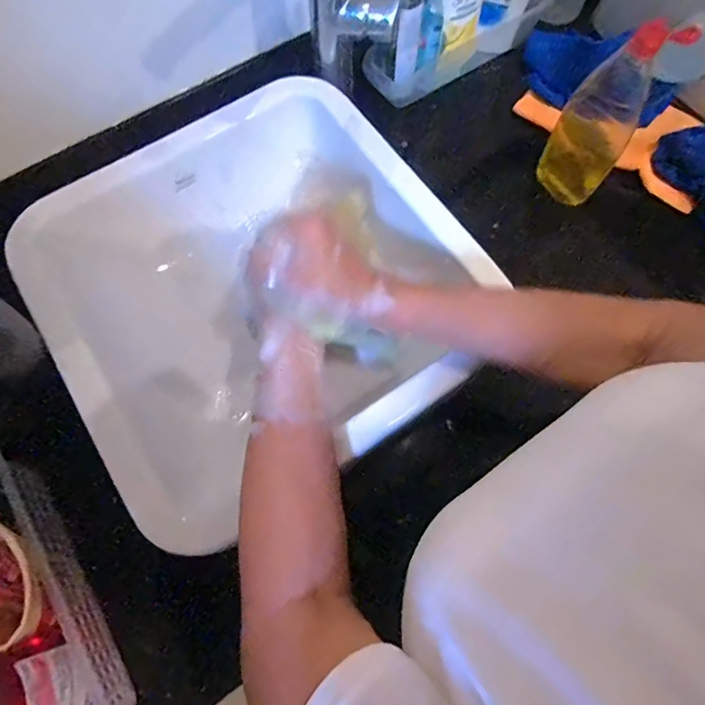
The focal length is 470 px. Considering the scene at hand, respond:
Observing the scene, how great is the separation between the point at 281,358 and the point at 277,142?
32.7 centimetres

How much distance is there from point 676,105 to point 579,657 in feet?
2.617

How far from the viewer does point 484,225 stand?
2.531 feet

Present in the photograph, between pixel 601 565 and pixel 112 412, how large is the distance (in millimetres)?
380

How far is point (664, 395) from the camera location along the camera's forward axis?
245mm

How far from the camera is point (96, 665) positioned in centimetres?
41.4

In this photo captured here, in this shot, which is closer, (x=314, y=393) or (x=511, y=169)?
(x=314, y=393)

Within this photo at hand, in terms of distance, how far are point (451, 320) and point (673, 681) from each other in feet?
0.830

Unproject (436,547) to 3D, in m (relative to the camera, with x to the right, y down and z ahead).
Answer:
(0.043, 0.101, 0.245)

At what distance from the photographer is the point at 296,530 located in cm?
29.6

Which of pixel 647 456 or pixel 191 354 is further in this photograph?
pixel 191 354

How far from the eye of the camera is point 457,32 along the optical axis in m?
0.662

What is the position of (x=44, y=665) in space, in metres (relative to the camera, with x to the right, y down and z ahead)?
(-0.249, 0.252, 0.379)

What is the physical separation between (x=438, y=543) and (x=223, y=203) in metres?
0.476

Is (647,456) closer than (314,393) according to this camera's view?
Yes

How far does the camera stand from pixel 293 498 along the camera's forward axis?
1.017 feet

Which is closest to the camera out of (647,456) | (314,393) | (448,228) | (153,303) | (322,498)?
(647,456)

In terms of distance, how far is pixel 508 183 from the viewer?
0.737 metres

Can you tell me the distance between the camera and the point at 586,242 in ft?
2.373

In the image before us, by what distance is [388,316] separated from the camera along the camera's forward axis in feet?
1.216

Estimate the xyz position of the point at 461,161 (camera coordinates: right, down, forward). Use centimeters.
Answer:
(17.2, -30.3, 74.2)

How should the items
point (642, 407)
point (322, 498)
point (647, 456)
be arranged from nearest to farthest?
point (647, 456), point (642, 407), point (322, 498)

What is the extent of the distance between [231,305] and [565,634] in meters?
0.483
